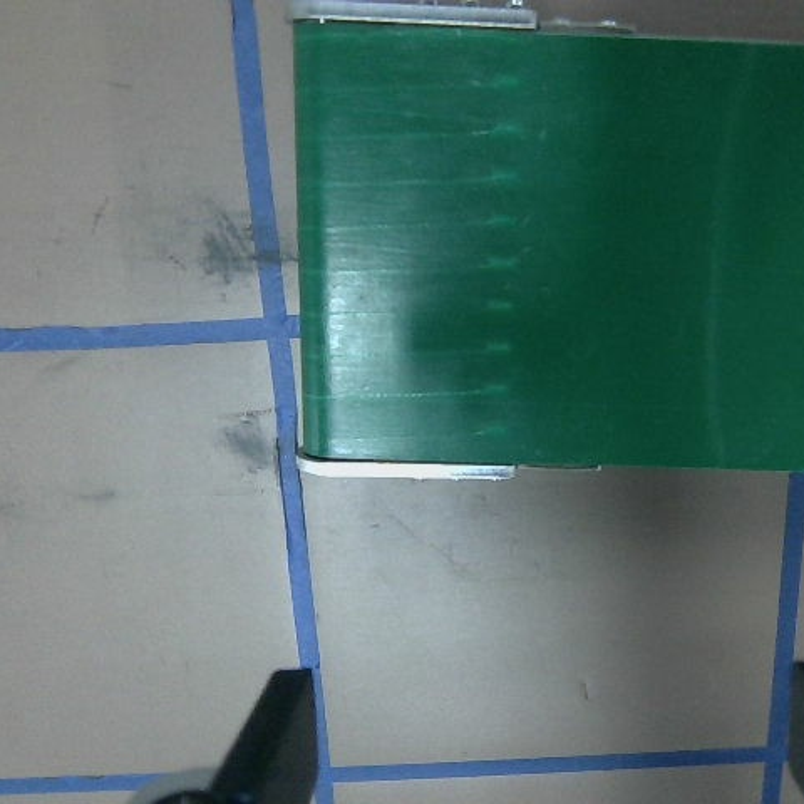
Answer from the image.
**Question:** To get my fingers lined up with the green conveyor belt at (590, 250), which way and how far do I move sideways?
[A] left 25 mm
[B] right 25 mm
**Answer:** B

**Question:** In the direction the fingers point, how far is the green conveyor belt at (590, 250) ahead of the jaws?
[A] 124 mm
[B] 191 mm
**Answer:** A

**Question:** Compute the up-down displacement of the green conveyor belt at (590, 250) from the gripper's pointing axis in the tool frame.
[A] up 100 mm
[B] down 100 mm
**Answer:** A

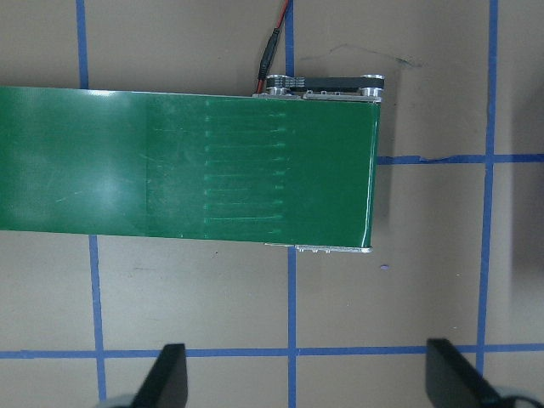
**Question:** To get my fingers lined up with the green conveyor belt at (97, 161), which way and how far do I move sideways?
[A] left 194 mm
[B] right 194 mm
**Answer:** A

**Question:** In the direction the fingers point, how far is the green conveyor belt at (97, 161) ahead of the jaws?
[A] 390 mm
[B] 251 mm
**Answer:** B

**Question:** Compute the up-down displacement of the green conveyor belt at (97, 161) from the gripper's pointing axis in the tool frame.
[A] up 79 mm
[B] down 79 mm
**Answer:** A

